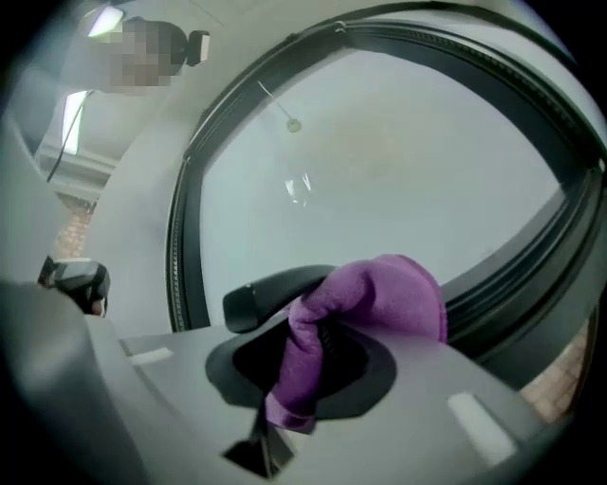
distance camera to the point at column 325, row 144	22.8 centimetres
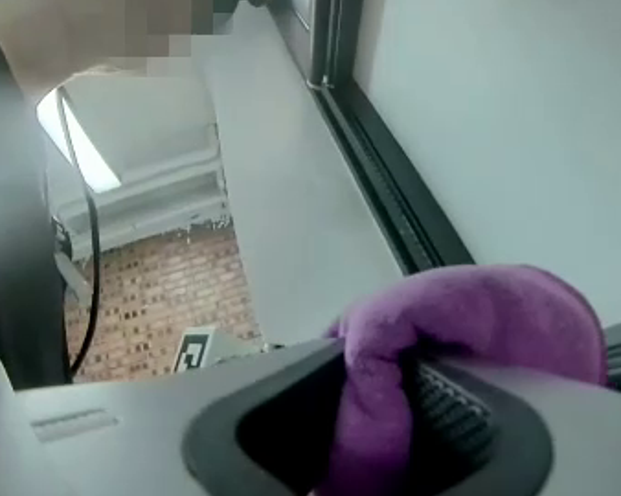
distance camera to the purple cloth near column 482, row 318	8.6 centimetres
